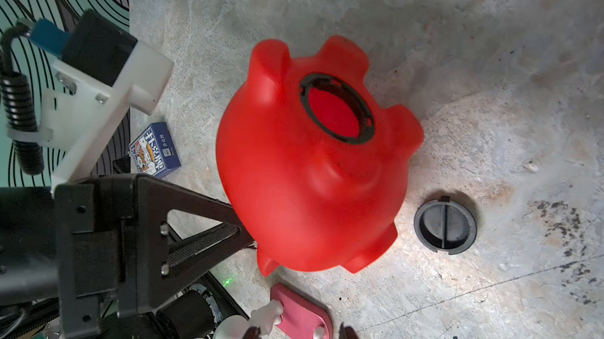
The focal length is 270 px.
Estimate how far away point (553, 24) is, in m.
0.125
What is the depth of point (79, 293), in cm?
11.7
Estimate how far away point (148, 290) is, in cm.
13.3
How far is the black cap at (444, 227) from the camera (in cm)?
16.8
